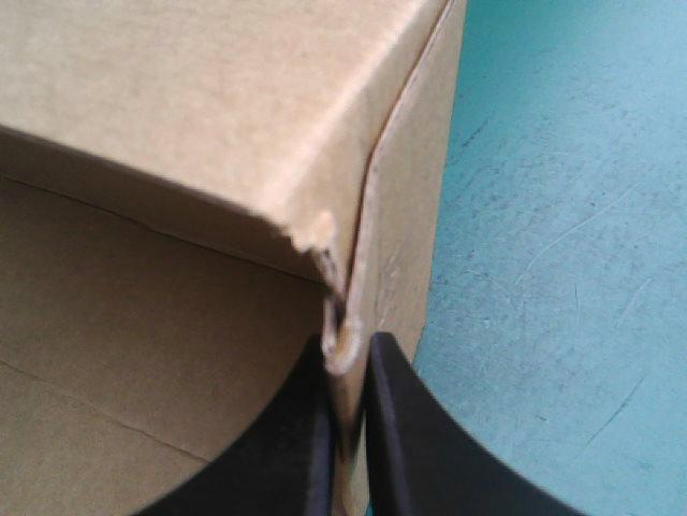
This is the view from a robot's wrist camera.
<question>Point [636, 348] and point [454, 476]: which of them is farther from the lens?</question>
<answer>point [636, 348]</answer>
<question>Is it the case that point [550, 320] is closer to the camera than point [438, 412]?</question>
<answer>nope</answer>
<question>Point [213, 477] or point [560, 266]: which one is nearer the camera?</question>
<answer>point [213, 477]</answer>
